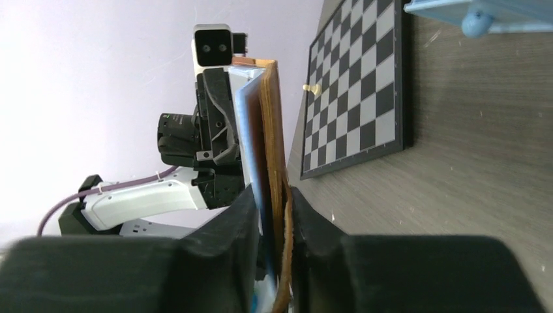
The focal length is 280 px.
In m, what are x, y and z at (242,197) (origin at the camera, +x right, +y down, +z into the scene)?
(-0.015, 0.017, 0.118)

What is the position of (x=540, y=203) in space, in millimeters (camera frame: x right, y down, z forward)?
(175, 30, 186)

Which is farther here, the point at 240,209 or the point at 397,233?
the point at 397,233

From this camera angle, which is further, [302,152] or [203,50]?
[302,152]

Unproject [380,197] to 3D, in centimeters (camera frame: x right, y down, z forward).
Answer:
(12.9, 5.0, 35.4)

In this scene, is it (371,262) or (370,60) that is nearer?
(371,262)

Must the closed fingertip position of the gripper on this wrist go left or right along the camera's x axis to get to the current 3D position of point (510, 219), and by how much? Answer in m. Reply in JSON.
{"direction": "right", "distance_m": 0.172}

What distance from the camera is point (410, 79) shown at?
32.4 cm

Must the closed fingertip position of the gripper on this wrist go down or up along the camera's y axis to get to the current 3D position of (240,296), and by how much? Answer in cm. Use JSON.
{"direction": "down", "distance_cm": 1.6}

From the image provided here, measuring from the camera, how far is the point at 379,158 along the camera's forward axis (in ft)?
1.204

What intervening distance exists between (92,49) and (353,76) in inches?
24.63

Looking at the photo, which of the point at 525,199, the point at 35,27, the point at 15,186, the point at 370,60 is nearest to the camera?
the point at 525,199

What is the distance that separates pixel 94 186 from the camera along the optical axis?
1.435 feet

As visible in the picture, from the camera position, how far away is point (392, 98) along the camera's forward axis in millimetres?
322

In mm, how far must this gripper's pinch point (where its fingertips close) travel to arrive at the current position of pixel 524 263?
184

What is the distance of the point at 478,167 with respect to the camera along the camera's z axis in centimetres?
23.1

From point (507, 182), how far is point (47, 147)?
911 millimetres

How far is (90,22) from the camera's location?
653mm

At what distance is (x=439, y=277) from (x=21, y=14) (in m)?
0.901

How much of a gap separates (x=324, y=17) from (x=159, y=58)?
41.5cm

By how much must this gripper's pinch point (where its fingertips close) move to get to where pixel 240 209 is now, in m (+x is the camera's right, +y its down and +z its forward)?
(-0.011, 0.002, -0.046)

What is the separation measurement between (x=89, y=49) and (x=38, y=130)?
242 millimetres

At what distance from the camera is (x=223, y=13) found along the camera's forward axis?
70.2 centimetres

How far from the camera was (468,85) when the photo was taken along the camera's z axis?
0.251 m

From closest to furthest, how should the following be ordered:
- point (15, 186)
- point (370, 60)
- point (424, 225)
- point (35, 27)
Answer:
point (424, 225) < point (370, 60) < point (35, 27) < point (15, 186)

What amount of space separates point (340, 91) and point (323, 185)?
17.5cm

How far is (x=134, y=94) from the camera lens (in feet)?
2.347
